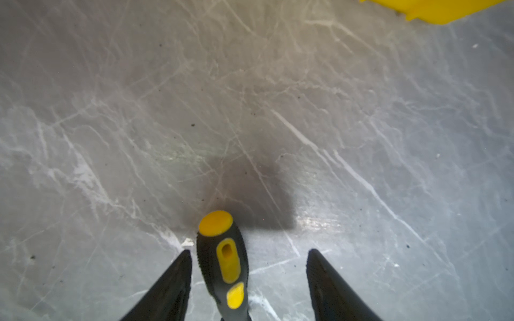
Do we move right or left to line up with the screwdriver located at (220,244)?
left
